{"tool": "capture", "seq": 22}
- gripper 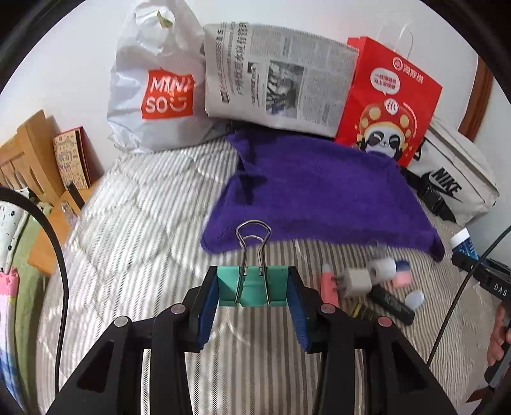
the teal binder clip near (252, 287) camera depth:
108 mm.
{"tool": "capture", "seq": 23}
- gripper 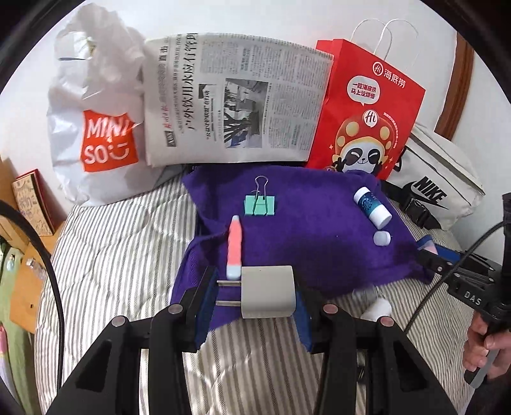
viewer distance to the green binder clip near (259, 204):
273 mm.
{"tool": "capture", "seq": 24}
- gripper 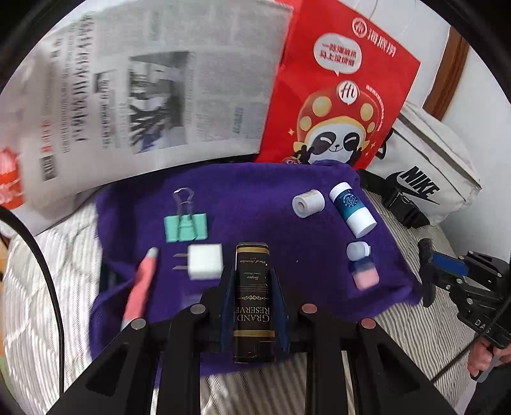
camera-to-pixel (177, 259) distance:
181 mm.
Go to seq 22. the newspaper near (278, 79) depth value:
268 mm.
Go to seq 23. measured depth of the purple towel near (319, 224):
282 mm.
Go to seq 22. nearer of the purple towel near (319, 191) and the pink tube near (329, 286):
The pink tube.
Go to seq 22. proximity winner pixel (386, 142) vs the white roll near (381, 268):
The white roll near (381, 268).
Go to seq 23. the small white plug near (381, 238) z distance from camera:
256 mm.
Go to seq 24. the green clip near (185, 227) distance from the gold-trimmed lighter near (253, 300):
112 mm.
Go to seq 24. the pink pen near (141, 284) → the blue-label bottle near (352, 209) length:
255 mm.
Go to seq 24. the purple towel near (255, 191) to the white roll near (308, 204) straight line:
68 mm.
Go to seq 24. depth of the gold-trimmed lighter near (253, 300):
110 mm.
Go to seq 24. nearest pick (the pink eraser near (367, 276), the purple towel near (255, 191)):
The pink eraser.
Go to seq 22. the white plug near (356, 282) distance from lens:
174 mm.
